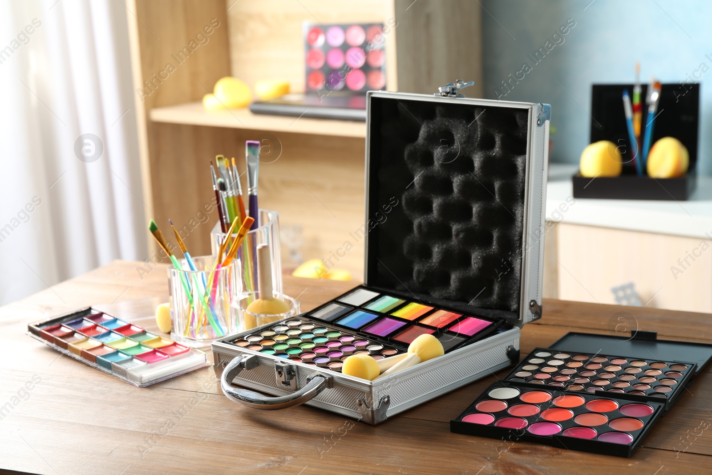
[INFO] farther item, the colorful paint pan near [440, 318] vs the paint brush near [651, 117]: The paint brush.
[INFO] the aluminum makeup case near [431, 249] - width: 0.2m.
